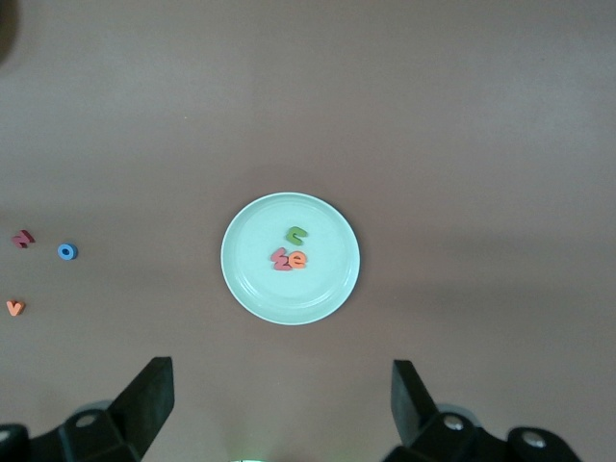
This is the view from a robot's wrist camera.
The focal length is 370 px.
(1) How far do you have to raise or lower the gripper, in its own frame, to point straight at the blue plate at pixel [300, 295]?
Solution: down by 3.2 inches
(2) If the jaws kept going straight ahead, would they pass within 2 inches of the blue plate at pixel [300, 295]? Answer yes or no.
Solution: no
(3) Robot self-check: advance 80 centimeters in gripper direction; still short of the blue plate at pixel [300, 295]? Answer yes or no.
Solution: no
